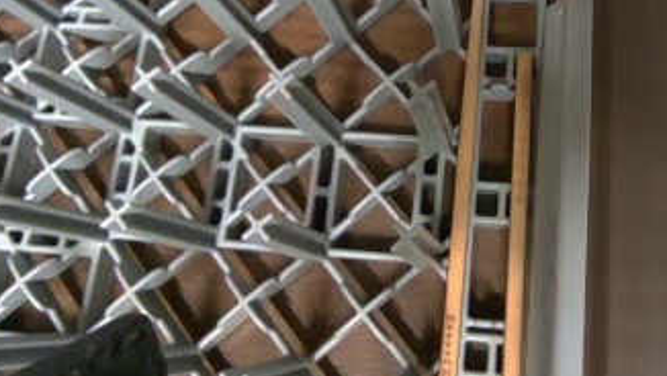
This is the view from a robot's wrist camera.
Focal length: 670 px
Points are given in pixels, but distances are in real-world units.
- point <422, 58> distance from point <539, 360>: 6 inches
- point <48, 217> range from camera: 12 inches
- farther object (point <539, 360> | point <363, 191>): point <363, 191>
